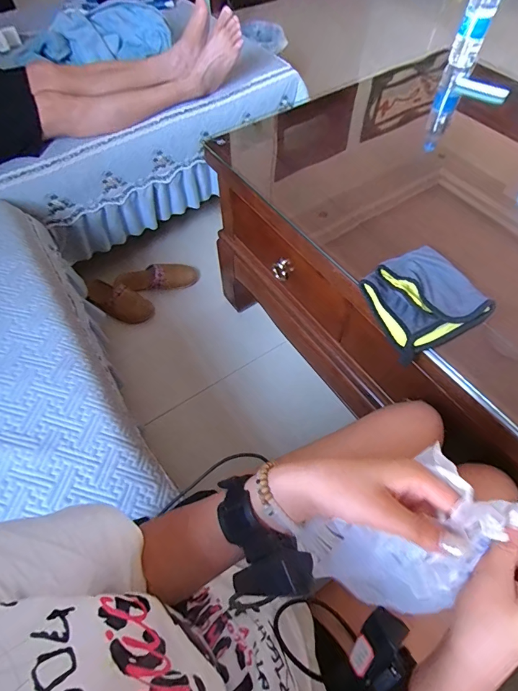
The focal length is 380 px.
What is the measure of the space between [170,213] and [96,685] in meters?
1.27

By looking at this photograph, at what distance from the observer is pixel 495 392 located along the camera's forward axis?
523 millimetres

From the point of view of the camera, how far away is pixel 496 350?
0.54 metres

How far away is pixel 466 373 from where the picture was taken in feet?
1.76

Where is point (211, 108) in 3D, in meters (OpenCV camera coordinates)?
(-0.137, -0.686, 1.109)

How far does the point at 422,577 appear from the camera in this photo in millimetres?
273

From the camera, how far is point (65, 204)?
1.04 metres

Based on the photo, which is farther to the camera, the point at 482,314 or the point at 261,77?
the point at 261,77

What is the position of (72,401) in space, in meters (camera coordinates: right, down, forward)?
(-0.313, 0.093, 0.644)

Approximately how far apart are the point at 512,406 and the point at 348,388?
0.35 m

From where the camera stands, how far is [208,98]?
1.10m

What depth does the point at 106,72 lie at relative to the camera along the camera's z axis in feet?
3.52

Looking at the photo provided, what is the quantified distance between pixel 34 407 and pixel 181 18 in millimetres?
1573

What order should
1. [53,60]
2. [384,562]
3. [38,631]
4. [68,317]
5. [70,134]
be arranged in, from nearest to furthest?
[38,631]
[384,562]
[68,317]
[70,134]
[53,60]

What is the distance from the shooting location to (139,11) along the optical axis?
1199 millimetres

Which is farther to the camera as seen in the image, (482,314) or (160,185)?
(160,185)

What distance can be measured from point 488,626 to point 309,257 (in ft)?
1.79

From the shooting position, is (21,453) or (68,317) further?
(68,317)

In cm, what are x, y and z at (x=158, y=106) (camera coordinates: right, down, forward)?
(-27.9, -66.6, 106.8)

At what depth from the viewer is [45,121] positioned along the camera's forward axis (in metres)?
0.95

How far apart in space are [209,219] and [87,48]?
599 millimetres

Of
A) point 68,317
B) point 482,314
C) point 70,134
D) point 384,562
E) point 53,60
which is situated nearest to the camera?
point 384,562

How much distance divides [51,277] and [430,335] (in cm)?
73.5
